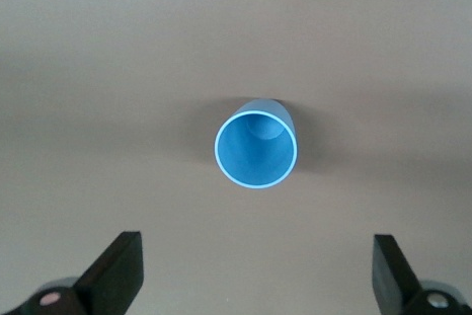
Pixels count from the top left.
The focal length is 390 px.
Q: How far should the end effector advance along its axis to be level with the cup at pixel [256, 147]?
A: 30 cm
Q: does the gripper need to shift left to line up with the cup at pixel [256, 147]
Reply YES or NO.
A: YES
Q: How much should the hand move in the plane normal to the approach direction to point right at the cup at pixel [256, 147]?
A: left 2 cm, down 3 cm
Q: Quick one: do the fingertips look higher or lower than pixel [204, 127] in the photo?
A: lower
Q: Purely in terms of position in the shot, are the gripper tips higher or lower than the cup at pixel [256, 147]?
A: lower
